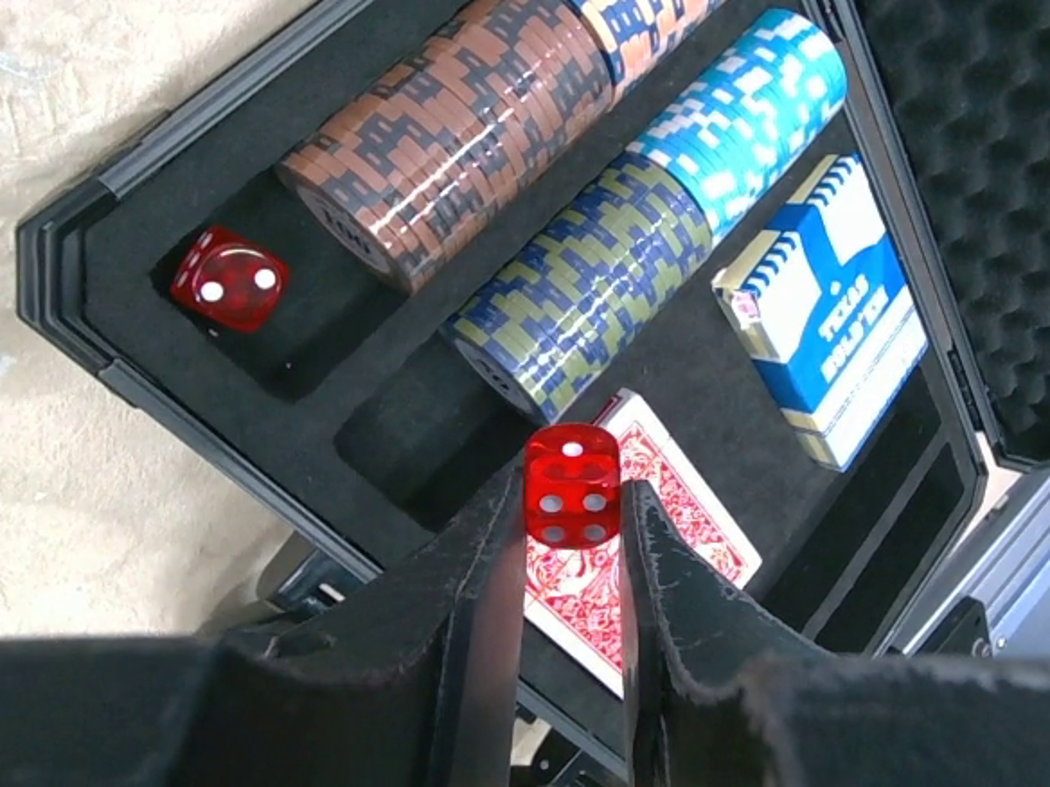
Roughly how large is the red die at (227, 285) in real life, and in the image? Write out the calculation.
True size ~ 1.8 cm
Opposite edges: (210, 317), (251, 243)
Size in pixels = sqrt((251 - 210)**2 + (317 - 243)**2) = 85 px
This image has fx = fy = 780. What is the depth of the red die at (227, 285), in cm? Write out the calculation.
Distance = focal length * true size / size in pixels = 780 * 1.8 / 85 = 16.5 cm
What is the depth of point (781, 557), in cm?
31.9
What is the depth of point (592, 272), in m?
0.191
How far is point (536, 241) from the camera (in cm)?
19.5
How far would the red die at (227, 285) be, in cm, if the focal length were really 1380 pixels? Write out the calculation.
Distance = focal length * true size / size in pixels = 1380 * 1.8 / 85 = 29.2 cm
